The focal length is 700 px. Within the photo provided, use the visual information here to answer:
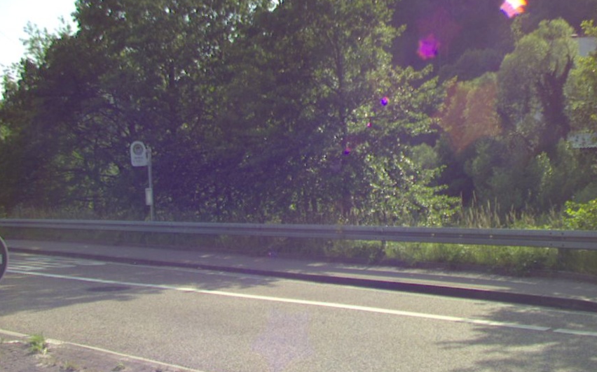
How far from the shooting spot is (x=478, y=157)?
52.0m

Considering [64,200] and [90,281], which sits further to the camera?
[64,200]

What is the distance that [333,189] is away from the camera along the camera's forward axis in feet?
59.7

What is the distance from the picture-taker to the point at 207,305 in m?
10.6

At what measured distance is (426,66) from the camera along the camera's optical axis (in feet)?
63.5

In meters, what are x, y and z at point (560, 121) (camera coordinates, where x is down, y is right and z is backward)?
(-4.79, 19.86, -53.15)

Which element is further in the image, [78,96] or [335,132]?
[78,96]

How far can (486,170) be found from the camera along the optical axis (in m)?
51.2

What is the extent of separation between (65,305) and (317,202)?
1130 cm

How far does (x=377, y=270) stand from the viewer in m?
14.3

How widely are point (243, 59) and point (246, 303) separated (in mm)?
12290

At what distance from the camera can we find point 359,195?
1983cm

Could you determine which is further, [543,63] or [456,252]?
[543,63]

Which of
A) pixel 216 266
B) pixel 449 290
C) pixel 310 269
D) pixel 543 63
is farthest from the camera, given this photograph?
pixel 543 63

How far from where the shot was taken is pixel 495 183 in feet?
139

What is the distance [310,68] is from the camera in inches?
791

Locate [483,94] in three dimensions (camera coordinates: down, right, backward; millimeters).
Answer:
(-6591, 13709, -52039)

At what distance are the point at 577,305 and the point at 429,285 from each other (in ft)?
8.64

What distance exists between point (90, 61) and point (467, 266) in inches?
850

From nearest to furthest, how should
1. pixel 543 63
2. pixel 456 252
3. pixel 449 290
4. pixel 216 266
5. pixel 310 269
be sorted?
pixel 449 290 < pixel 456 252 < pixel 310 269 < pixel 216 266 < pixel 543 63

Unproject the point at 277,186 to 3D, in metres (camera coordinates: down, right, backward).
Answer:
(0.01, -0.57, -18.53)

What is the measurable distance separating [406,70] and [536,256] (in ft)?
27.9

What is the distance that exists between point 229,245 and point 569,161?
31856 millimetres
